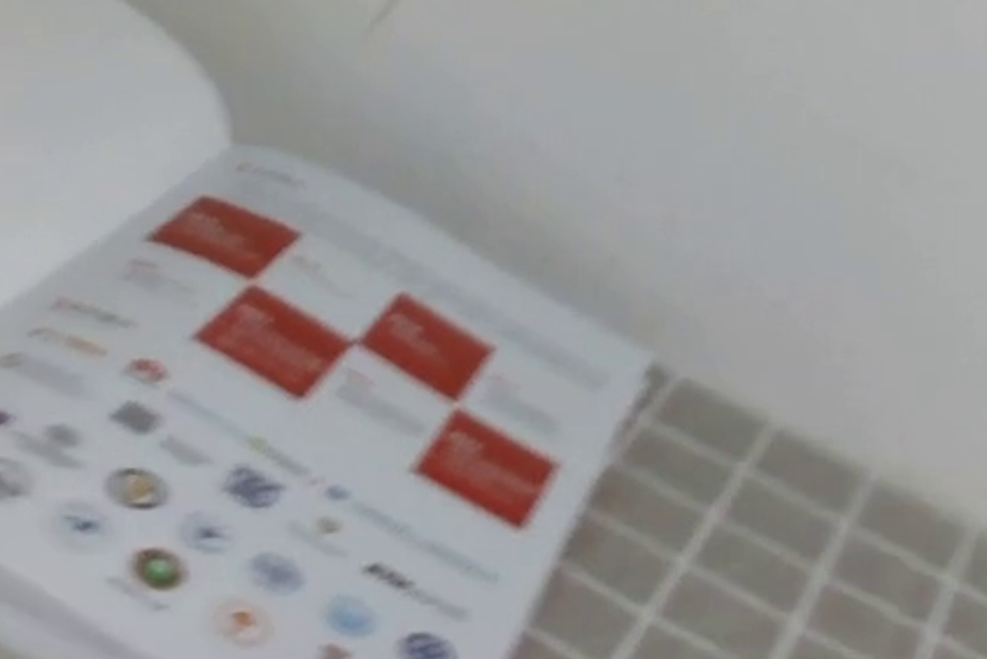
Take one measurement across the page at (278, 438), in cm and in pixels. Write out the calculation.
Real size ≈ 20.3 cm
Endpoints: (19, 299), (543, 582)
Apparent size = √((543 - 19)² + (582 - 299)²) = 596 px
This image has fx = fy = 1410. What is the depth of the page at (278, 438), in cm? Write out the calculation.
Distance from the camera = focal length · real size / apparent size = 1410 · 20.3 / 596 = 48.0 cm
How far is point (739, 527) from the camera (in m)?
0.57
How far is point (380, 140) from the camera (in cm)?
64.4
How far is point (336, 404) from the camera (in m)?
0.51
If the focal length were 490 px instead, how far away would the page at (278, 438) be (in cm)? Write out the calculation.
Distance from the camera = focal length · real size / apparent size = 490 · 20.3 / 596 = 16.7 cm
